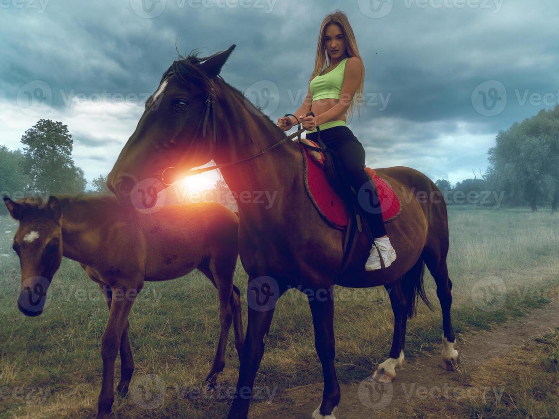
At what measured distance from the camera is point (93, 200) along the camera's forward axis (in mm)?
3771

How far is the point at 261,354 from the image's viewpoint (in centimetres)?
314

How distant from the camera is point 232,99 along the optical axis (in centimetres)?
281

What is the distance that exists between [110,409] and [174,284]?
16.4 ft

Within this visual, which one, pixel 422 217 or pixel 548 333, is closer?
pixel 422 217

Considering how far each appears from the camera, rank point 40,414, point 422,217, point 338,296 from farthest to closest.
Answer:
point 338,296 > point 422,217 > point 40,414

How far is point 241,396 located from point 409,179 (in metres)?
3.97

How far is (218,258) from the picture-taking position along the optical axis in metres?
4.79

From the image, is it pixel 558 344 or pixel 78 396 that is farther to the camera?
pixel 558 344

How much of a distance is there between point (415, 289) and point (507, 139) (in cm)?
3781

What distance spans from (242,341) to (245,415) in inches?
64.9

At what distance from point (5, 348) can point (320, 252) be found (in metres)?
4.94

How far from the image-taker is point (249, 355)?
10.0 feet

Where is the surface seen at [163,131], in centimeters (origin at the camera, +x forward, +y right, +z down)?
(240, -85, -58)

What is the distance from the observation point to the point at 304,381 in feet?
14.2

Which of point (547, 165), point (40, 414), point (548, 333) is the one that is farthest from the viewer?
point (547, 165)

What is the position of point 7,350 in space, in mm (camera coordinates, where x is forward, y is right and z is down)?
(4736, -3887, 2023)

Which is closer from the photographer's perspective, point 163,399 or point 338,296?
point 163,399

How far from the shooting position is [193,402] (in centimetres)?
379

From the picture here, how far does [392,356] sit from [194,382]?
112 inches

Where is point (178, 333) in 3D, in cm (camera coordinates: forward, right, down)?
(559, -173, 214)

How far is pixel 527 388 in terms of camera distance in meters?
3.66

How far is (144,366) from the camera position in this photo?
4531mm
